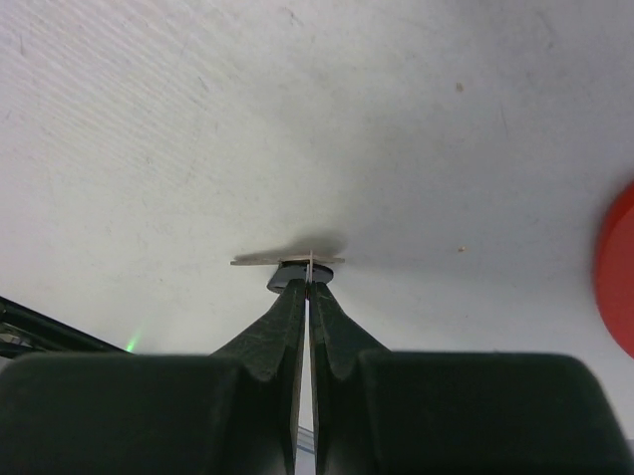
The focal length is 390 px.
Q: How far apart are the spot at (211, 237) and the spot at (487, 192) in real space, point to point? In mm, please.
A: 110 mm.
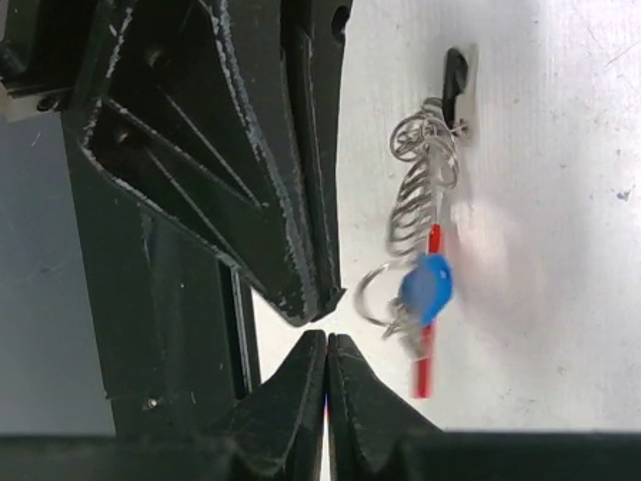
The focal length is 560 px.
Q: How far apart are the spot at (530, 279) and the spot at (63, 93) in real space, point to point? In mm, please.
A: 231 mm.
